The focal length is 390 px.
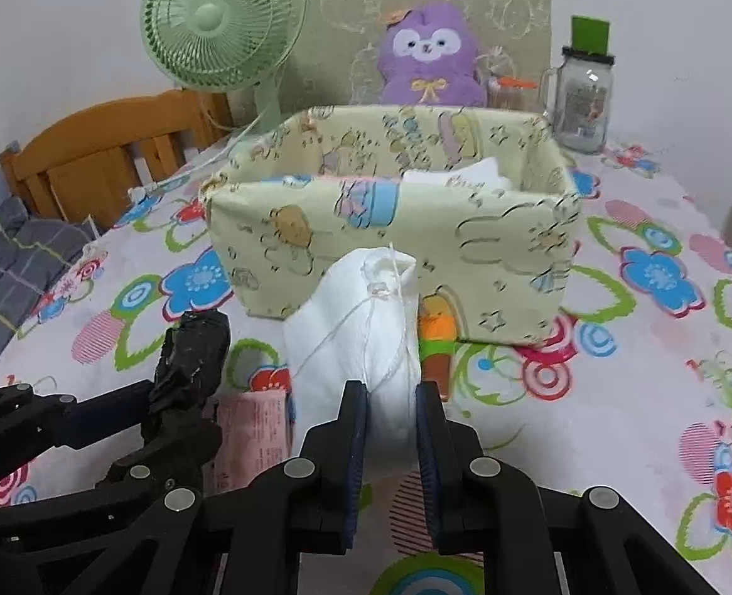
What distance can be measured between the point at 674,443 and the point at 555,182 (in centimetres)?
15.5

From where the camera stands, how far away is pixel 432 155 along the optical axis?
28.8cm

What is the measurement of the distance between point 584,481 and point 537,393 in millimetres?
57

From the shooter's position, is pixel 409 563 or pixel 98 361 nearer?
pixel 409 563

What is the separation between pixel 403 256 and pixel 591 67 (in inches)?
16.72

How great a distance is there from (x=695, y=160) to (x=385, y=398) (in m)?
0.741

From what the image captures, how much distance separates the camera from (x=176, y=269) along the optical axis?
12.49 inches

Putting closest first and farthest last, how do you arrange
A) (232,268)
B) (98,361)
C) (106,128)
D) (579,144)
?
(232,268) < (98,361) < (579,144) < (106,128)

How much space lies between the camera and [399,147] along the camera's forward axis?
0.291 meters

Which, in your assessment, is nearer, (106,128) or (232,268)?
(232,268)

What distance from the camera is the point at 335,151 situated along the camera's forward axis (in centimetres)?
30.7

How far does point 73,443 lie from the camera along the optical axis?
0.379 feet

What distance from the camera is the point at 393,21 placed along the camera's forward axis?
0.447m

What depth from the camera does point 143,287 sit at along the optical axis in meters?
0.303

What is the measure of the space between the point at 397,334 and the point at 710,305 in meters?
0.268

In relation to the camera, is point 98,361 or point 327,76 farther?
point 327,76

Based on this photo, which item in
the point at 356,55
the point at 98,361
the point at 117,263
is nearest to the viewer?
the point at 98,361

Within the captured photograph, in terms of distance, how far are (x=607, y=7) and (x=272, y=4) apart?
0.483 metres

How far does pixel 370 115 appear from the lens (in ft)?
0.926

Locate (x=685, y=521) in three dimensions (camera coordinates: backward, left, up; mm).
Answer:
(-114, -152, -110)

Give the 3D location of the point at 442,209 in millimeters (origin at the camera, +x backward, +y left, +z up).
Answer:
(-160, -33, 37)

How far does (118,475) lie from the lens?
0.323 ft

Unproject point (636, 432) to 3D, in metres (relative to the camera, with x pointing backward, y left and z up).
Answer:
(-0.158, -0.141, -0.072)
